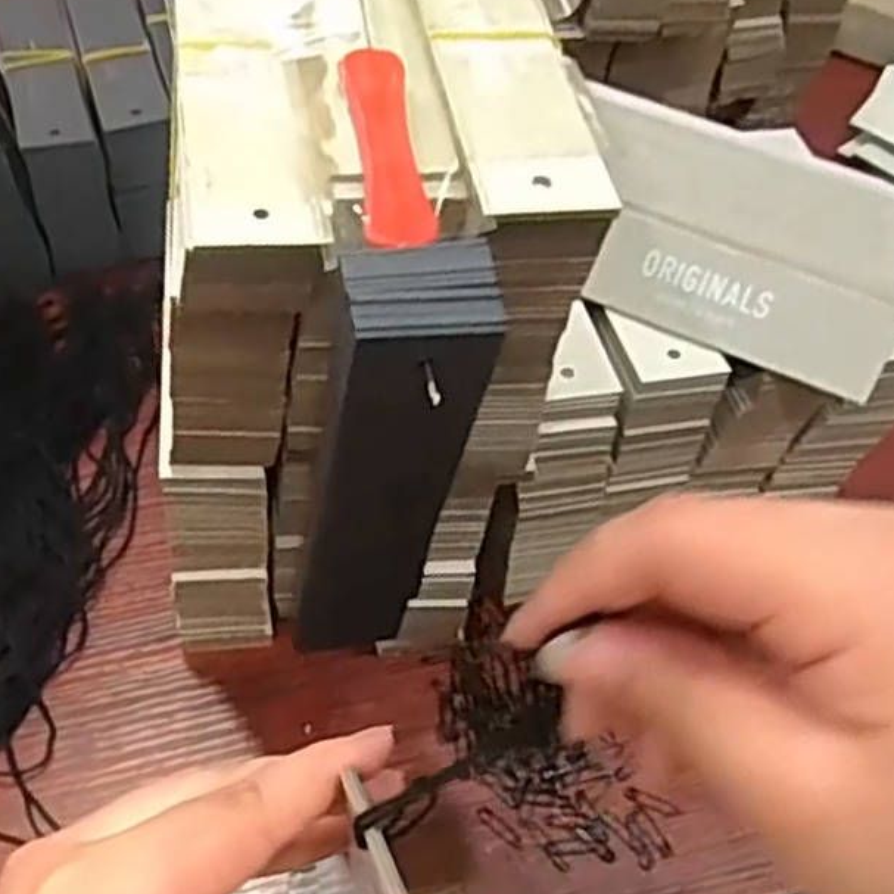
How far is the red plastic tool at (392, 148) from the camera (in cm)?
24.8
